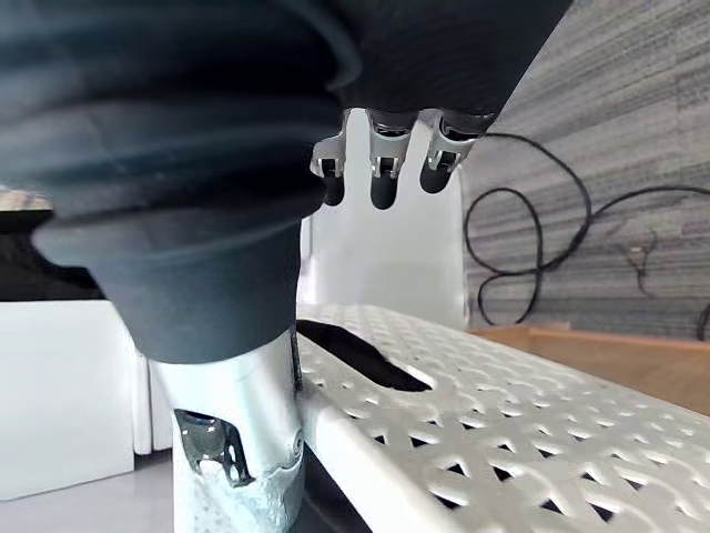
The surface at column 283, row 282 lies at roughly 0.07 metres from the camera.
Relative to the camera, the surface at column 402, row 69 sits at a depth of 0.07 metres.
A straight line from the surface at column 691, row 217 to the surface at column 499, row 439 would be 0.54 metres long.
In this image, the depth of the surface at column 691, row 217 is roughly 0.43 metres.
